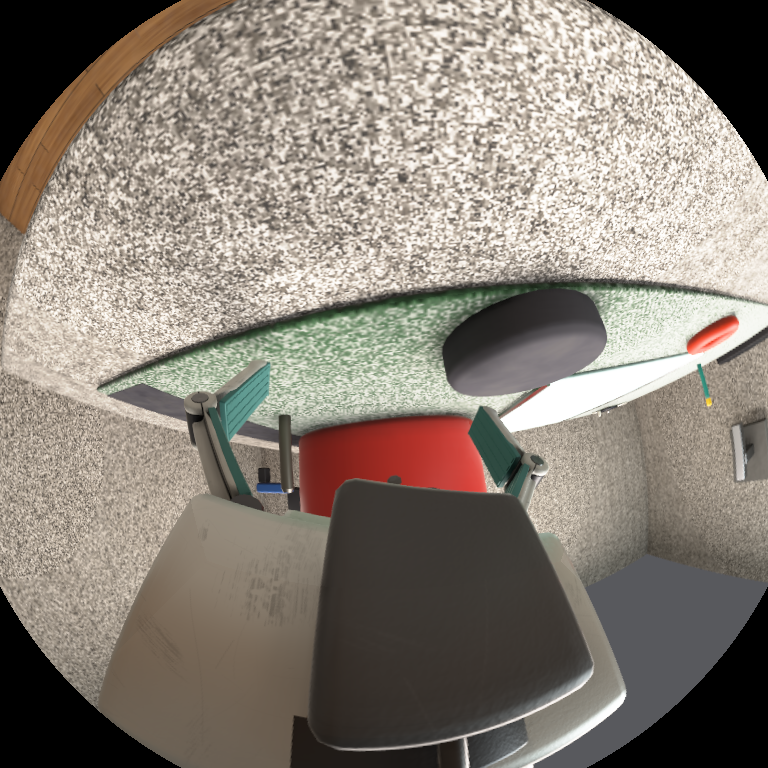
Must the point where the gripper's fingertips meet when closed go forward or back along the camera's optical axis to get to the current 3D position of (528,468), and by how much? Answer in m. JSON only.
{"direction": "back", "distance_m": 0.058}

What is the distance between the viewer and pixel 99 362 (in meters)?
0.157

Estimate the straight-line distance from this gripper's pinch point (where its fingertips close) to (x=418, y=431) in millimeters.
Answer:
291

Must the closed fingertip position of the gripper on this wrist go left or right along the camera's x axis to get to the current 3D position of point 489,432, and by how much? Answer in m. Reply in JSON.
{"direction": "right", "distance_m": 0.073}

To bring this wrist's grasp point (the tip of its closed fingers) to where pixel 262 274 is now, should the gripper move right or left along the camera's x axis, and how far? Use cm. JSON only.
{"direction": "left", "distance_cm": 6.0}

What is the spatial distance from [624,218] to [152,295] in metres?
0.284

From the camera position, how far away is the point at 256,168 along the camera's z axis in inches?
2.58

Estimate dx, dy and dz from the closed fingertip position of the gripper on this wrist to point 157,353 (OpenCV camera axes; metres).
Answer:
(-0.198, -0.038, 0.000)

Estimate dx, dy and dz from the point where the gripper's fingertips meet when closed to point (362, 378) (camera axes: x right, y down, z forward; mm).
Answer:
(-16, -16, 95)

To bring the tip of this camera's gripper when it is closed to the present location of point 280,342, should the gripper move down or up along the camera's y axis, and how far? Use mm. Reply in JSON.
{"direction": "up", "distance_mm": 41}

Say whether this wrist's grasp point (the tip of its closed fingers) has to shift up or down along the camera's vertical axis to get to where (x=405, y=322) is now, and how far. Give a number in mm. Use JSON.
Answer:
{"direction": "up", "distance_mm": 52}

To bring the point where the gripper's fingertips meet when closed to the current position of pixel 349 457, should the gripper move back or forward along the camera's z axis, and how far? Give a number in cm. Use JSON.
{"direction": "forward", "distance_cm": 26.5}

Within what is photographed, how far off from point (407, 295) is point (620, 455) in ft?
9.744

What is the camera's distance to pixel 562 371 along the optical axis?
201mm

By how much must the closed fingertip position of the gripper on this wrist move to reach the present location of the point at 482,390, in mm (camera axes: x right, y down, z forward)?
(97, -5, 57)

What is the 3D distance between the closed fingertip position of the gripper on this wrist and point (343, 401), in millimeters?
178

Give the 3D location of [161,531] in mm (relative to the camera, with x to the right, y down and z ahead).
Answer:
(-1366, 905, 1007)

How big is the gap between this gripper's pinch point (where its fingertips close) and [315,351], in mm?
65

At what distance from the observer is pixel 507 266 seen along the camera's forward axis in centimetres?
13.3

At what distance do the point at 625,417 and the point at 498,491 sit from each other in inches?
64.59
